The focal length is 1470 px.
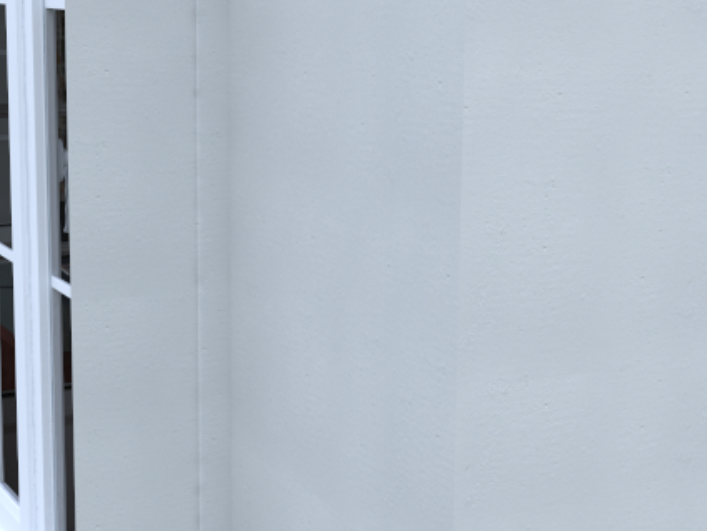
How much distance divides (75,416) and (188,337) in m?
0.22

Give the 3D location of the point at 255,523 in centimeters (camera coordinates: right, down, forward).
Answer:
(-16, 42, 241)

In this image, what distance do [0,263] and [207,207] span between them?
233cm

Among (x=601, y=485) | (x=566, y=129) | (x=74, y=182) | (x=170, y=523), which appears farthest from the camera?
(x=170, y=523)

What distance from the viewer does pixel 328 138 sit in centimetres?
207

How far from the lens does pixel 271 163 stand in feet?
7.35

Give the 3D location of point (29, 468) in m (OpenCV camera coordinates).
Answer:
(-0.66, 0.42, 3.09)

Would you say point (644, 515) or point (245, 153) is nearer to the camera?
point (644, 515)

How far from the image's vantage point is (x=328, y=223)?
209 cm

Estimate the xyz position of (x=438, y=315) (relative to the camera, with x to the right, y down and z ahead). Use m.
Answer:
(0.11, 0.06, 1.84)

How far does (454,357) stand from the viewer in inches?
71.3

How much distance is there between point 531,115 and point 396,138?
19cm

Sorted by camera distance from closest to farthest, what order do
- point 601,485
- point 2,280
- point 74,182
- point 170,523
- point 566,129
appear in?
point 566,129 < point 601,485 < point 74,182 < point 170,523 < point 2,280

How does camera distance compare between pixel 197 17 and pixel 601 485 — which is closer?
pixel 601 485

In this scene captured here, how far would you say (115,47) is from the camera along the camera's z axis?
2262mm

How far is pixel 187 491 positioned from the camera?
2451mm

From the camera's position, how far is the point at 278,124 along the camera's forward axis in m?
2.21

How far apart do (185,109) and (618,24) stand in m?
0.78

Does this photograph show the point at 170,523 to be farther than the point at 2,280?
No

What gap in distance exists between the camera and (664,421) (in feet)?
6.51

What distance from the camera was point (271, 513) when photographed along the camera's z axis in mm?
2345

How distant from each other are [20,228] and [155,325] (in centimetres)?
73

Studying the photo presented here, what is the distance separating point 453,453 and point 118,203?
75 centimetres
